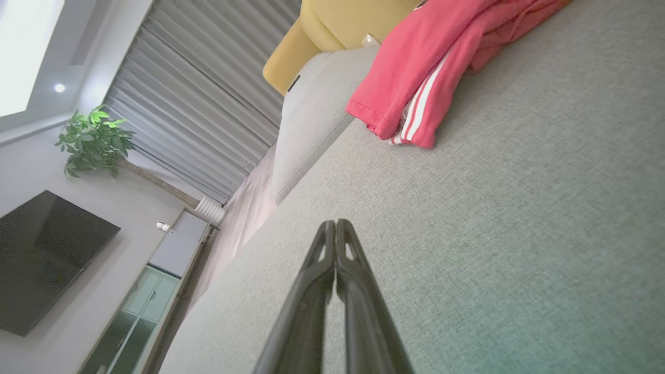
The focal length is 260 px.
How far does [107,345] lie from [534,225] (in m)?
2.46

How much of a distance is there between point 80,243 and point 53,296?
54.1cm

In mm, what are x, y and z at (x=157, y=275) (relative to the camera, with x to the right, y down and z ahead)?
(-1542, 595, 2217)

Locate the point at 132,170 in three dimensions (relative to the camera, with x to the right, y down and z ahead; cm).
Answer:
(-248.4, -45.8, 312.3)

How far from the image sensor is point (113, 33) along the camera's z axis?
2.95 m

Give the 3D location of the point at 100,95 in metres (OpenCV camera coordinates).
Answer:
(-3.073, -1.487, 3.260)

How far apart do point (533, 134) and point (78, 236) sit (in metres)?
3.16

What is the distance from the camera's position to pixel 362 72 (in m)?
0.66

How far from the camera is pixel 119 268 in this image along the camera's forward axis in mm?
2368

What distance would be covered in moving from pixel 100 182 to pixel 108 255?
1.03 metres

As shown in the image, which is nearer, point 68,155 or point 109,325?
point 109,325

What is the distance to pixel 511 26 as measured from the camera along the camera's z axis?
7.90 inches

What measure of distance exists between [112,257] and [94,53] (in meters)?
2.62

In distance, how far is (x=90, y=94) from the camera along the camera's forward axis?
3245 millimetres

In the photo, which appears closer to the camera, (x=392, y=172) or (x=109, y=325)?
(x=392, y=172)

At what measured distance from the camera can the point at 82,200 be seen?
255.0cm

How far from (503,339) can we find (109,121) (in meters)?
4.08

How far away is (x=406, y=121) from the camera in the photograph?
0.23 meters

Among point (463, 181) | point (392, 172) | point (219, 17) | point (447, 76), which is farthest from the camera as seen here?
point (219, 17)

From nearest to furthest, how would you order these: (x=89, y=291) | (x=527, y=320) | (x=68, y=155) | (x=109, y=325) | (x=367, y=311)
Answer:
(x=367, y=311) < (x=527, y=320) < (x=109, y=325) < (x=89, y=291) < (x=68, y=155)

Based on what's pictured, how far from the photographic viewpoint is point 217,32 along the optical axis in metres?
3.12

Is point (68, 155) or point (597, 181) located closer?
point (597, 181)

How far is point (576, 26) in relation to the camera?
0.17 m
